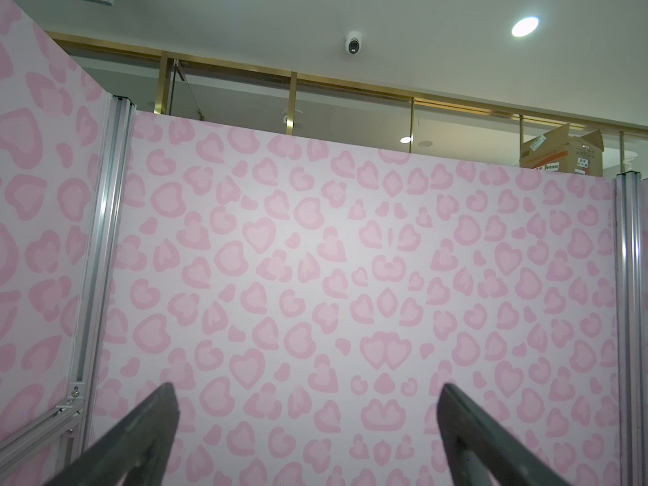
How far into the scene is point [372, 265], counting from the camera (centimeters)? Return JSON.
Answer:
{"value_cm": 63.7}
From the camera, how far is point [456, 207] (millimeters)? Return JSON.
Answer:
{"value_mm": 690}
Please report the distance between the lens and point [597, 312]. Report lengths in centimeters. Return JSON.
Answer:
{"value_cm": 72.6}
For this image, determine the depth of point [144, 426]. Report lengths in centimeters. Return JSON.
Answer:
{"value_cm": 7.2}
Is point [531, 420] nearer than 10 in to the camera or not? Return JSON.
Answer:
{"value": false}
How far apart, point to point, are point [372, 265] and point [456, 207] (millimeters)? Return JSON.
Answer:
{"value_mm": 254}
